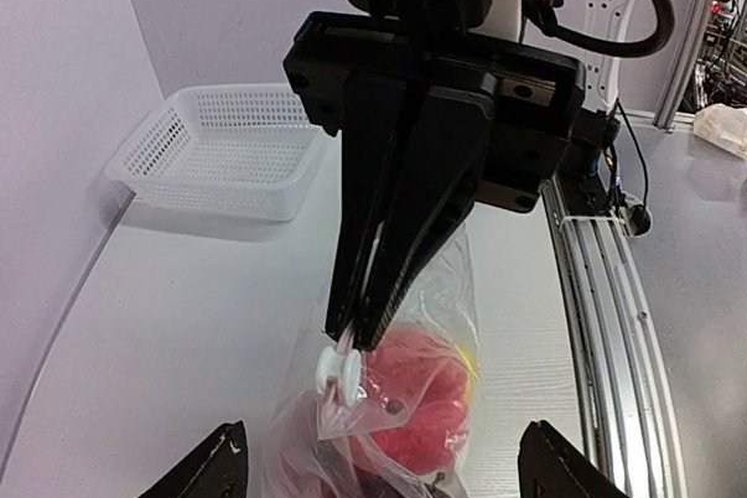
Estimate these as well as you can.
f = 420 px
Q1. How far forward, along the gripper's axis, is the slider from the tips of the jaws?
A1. 2.4 cm

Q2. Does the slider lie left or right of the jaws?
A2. left

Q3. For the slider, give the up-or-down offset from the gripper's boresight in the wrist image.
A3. up 0.3 cm

